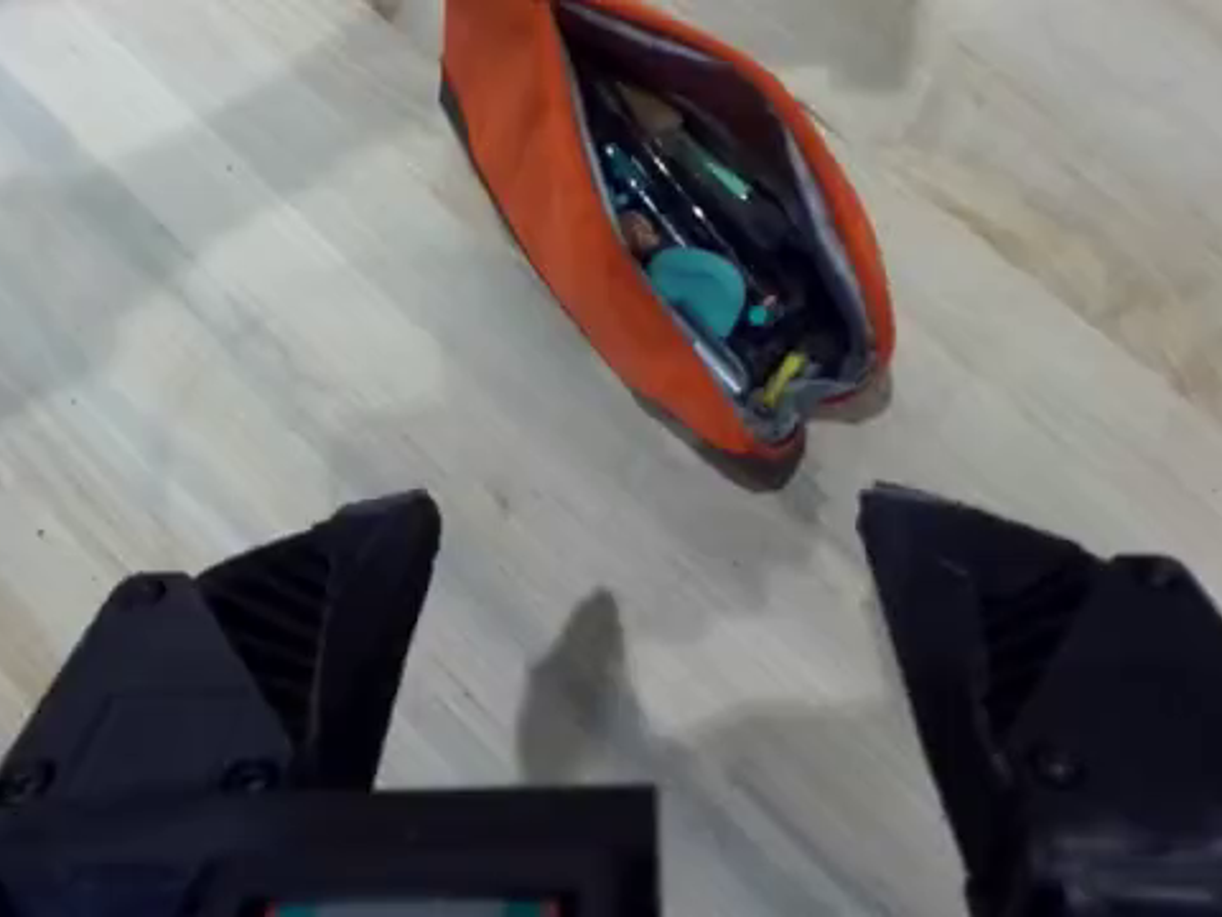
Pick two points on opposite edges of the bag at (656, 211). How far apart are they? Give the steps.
True size ≈ 10.5 cm
Edge pixels: (551, 289), (800, 107)
Size in the image = sqrt((800 - 551)^2 + (289 - 107)^2) = 308 px
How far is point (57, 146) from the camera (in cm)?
43.0
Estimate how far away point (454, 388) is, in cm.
38.9
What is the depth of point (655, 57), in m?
0.314
